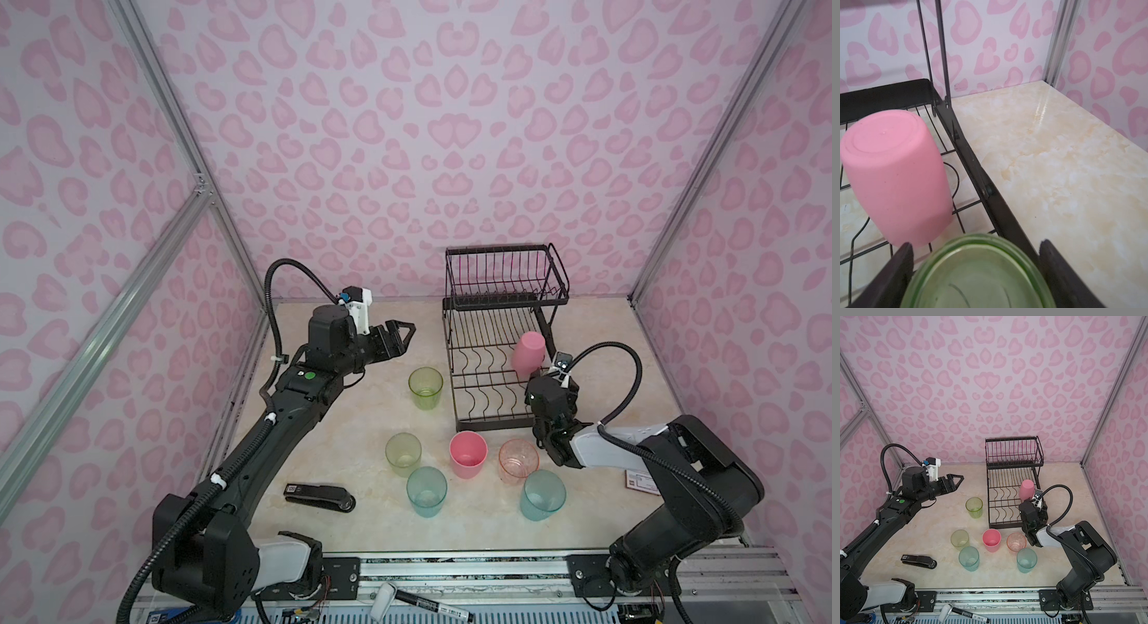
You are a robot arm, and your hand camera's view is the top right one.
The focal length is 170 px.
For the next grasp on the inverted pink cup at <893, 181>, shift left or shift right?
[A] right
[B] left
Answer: B
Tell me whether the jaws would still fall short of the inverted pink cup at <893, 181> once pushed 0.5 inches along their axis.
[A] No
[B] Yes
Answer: B
